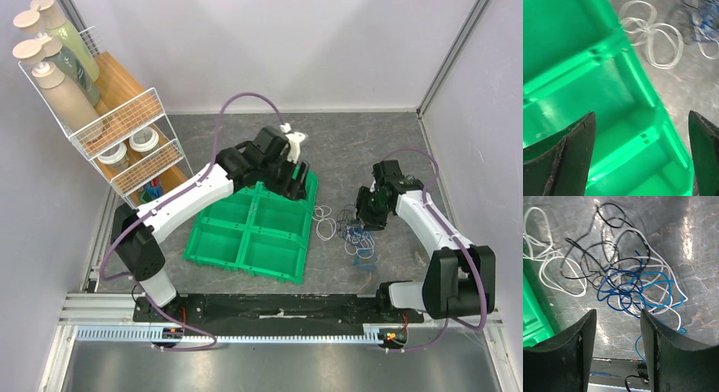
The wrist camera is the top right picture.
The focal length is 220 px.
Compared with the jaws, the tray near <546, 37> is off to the left.
